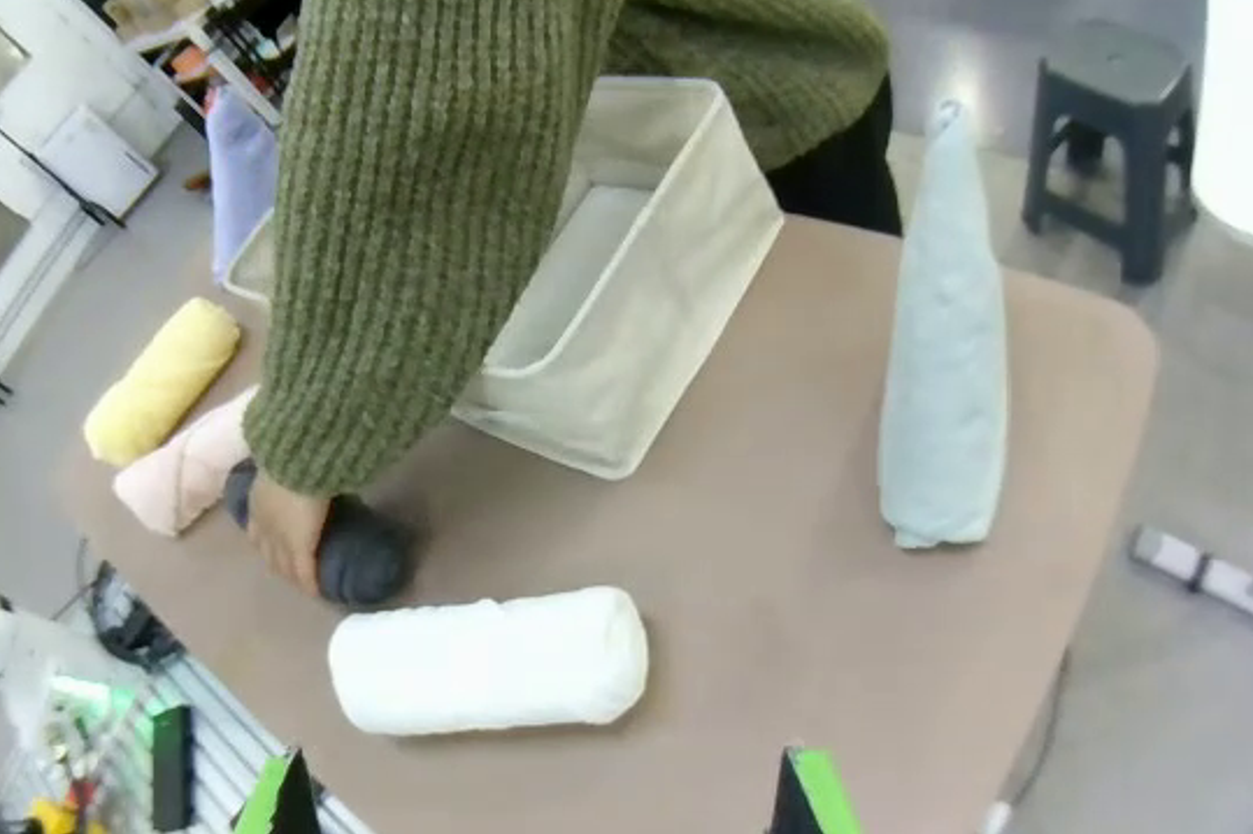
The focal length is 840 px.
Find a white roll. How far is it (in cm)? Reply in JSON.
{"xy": [487, 660], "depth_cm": 52.3}
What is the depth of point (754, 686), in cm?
51.8
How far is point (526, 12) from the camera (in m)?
0.357
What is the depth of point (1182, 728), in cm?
105.7
